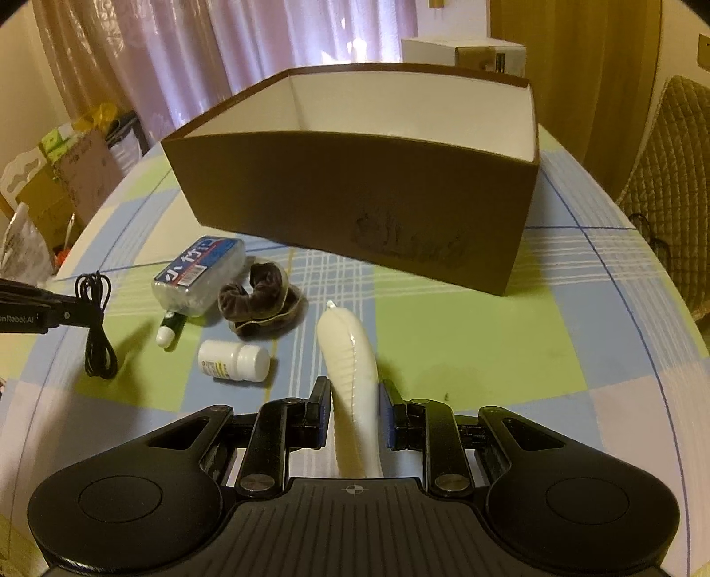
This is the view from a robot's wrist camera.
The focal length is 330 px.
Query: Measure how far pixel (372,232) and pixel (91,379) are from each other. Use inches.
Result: ~11.6 inches
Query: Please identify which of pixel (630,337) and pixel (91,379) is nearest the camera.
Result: Pixel (630,337)
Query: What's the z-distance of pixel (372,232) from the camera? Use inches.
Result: ~9.7 inches
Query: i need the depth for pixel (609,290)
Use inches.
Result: ~8.8 inches
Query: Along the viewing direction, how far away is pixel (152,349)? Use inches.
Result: ~9.8 inches
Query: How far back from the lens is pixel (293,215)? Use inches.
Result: ~10.6 inches
